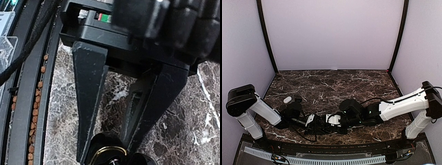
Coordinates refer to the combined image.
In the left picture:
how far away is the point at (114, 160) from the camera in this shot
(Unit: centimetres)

10.2

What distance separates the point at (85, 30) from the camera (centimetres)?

10.3

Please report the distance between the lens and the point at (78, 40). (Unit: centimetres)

10.3

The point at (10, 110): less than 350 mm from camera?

Yes

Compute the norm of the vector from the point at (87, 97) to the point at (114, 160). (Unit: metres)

0.039

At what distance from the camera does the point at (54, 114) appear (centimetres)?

20.2

